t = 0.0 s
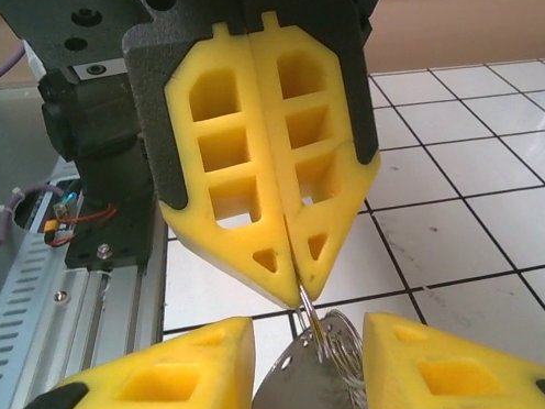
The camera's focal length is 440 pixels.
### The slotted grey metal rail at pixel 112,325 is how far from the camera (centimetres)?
33.5cm

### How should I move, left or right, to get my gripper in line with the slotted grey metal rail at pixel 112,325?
Left

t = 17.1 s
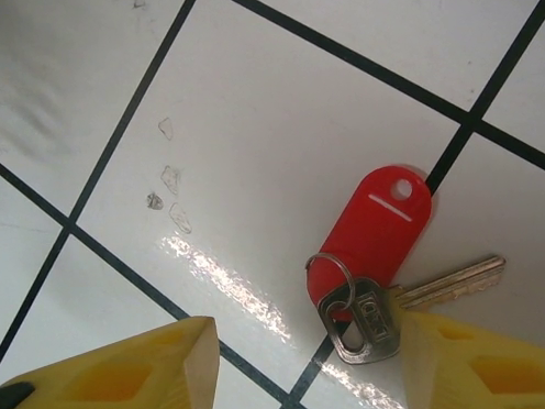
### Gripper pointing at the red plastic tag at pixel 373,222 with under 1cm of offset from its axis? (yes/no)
No

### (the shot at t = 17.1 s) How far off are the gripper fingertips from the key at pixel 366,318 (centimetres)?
3.7cm

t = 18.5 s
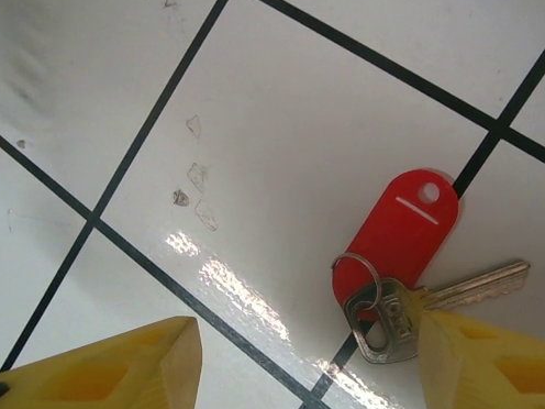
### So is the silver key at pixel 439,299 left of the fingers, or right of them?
Right

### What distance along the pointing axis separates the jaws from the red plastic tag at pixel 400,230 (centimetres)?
4.0cm

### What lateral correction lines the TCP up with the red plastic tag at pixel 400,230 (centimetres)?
2.8cm to the right

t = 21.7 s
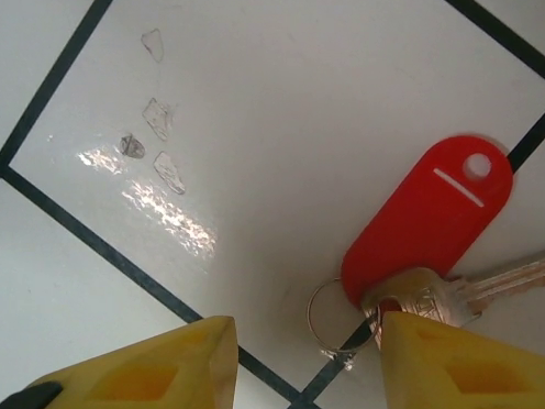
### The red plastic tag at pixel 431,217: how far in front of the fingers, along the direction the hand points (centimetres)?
1.8cm

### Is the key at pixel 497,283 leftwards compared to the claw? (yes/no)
No

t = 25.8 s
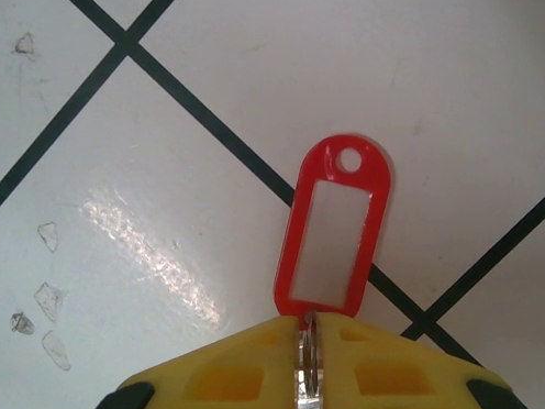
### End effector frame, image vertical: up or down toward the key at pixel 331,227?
Up

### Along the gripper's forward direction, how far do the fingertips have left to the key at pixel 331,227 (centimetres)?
2.2cm

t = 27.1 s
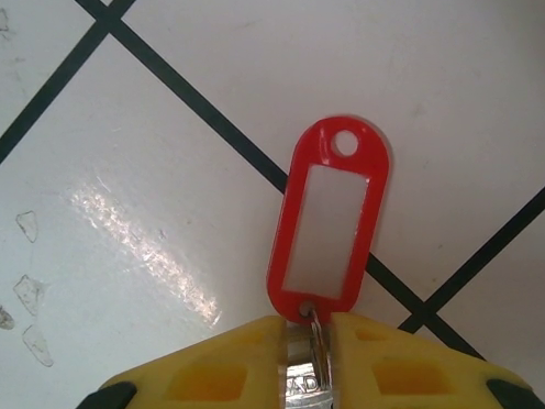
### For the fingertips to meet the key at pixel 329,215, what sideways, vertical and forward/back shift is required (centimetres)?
0.5cm to the right / 1.9cm up / 1.8cm forward

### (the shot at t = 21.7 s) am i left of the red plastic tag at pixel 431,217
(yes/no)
Yes

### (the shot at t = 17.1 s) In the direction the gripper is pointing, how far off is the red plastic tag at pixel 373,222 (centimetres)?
3.9cm

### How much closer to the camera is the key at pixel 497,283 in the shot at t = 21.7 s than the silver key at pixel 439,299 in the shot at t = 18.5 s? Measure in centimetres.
2.2cm

